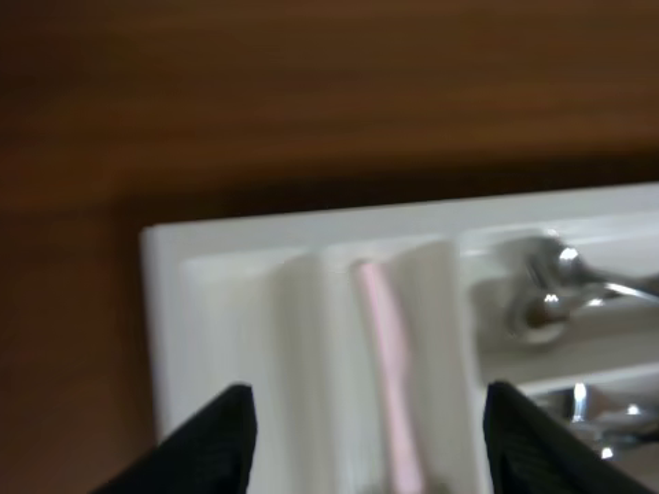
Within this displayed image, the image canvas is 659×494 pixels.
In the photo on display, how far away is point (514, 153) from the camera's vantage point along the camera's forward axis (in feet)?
1.049

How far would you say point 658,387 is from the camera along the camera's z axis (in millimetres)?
302

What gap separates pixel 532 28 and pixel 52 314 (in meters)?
0.398

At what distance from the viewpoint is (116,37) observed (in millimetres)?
322

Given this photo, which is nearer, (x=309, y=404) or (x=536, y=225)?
(x=536, y=225)

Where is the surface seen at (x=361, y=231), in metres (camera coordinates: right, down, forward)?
(0.020, -0.009, 0.263)

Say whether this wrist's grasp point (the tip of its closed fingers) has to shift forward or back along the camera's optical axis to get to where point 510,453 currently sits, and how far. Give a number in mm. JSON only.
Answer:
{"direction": "back", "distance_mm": 19}

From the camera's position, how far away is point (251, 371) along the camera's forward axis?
301mm

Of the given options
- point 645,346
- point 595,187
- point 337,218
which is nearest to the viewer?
point 337,218

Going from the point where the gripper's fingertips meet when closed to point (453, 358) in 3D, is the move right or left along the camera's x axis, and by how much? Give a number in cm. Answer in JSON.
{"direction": "right", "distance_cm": 6.8}

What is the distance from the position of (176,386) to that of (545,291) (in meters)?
0.243

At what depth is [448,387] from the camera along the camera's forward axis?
10.89 inches

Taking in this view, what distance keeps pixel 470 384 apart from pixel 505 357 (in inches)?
2.20

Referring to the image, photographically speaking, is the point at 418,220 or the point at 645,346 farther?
the point at 645,346

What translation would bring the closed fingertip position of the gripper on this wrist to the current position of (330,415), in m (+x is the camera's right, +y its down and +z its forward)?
(-0.008, 0.079, 0.204)

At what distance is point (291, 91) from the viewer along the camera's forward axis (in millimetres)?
321

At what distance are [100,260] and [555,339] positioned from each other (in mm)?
315

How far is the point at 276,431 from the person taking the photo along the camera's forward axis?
29.8 cm

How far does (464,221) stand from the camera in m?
0.265

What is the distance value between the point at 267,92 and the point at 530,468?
0.989 ft

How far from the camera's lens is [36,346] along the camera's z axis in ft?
0.996

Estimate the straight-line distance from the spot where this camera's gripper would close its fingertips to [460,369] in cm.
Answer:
18.7

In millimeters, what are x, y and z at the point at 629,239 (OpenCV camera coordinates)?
(225, -6, 312)

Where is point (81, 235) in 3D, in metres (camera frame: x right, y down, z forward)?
(-0.162, -0.008, 0.310)

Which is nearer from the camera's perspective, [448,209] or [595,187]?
[448,209]

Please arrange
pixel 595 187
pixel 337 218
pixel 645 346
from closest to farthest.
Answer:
pixel 337 218 → pixel 645 346 → pixel 595 187

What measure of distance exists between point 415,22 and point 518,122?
108 mm
